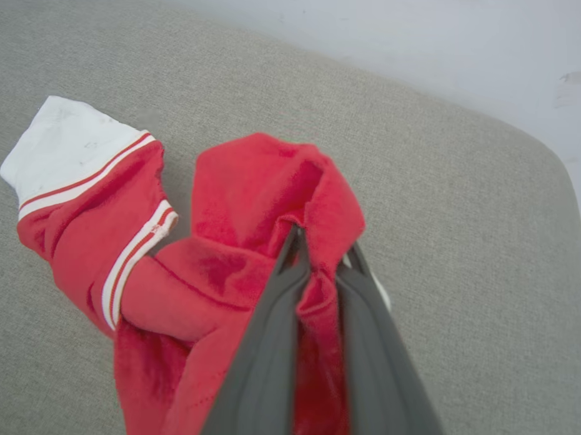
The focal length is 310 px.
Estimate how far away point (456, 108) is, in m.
0.403
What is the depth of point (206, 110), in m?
0.305
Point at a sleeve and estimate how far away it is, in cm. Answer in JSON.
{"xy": [81, 168], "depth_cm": 22.5}
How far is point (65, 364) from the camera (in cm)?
19.9
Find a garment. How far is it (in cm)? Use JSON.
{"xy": [161, 303], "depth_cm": 15.6}
